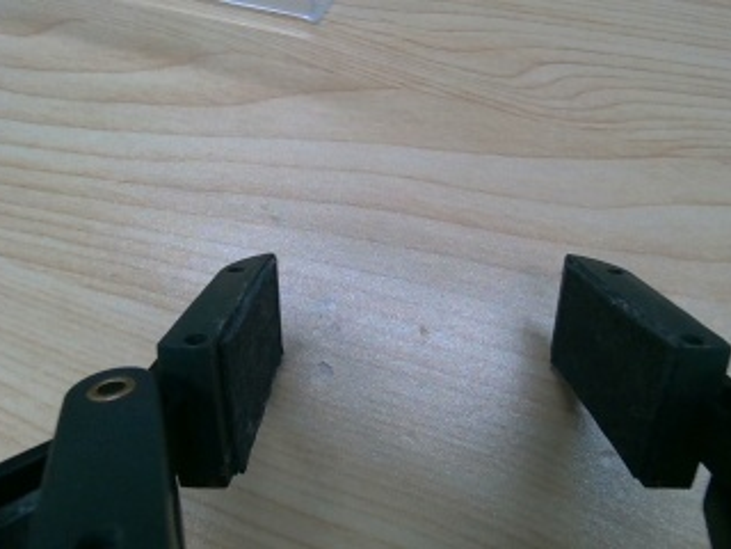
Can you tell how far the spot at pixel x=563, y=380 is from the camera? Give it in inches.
4.4 inches from the camera.
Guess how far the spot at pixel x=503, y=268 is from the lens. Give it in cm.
Roughly 12.4 centimeters.
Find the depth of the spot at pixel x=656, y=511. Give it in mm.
99 millimeters, roughly.
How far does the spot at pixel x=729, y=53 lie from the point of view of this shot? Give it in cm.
The camera is 16.0 centimeters from the spot at pixel x=729, y=53.
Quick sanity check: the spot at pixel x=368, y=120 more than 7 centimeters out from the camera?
yes
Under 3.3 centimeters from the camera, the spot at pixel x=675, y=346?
no
